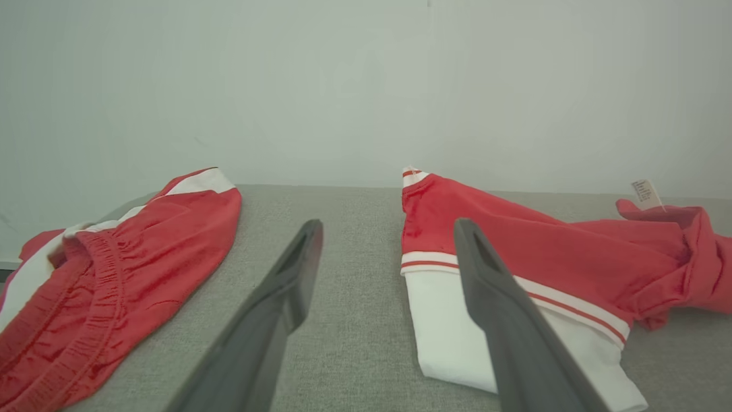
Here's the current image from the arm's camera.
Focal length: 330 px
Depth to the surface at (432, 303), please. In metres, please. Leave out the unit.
0.222
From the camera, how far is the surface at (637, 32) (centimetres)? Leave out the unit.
52.5
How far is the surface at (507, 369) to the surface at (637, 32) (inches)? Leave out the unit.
28.1
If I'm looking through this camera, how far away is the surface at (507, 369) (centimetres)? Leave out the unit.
6.5
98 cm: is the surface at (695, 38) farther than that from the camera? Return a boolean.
False
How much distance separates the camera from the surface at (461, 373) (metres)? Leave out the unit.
0.192
